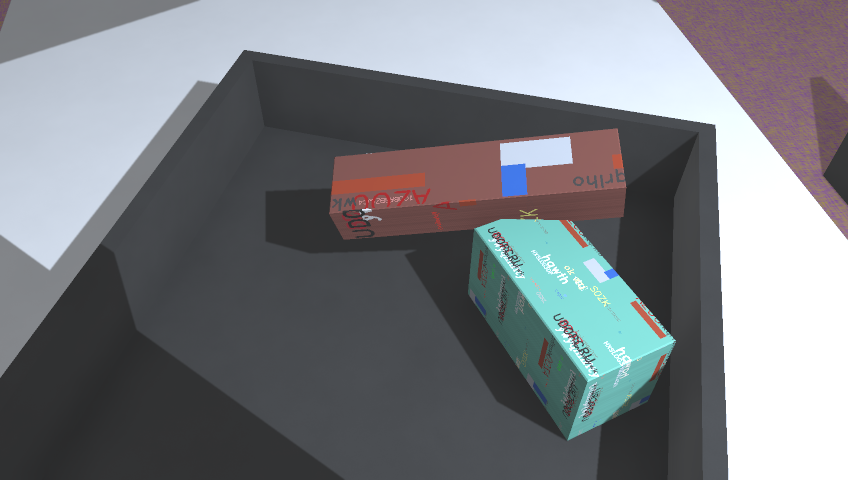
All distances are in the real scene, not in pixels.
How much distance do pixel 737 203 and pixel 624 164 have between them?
0.108 meters

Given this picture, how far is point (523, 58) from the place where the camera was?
767 mm

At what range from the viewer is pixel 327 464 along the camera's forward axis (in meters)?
0.455

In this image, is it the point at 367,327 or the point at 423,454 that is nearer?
the point at 423,454

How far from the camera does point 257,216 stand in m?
0.599

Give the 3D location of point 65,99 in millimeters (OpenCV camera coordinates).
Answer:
(-350, -137, 708)

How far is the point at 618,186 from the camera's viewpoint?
0.464 metres

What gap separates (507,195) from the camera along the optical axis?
1.563 feet

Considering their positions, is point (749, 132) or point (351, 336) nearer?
point (351, 336)

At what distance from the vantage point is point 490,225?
0.495 metres

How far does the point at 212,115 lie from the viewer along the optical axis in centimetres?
57.3

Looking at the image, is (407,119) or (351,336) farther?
(407,119)

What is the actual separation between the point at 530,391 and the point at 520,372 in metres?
0.016

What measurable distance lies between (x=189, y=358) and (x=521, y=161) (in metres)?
0.266

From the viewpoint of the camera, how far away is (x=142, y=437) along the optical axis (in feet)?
1.526

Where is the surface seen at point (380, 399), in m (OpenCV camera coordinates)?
(-0.029, 0.107, 0.486)

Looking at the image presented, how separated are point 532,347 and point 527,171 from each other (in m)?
0.116
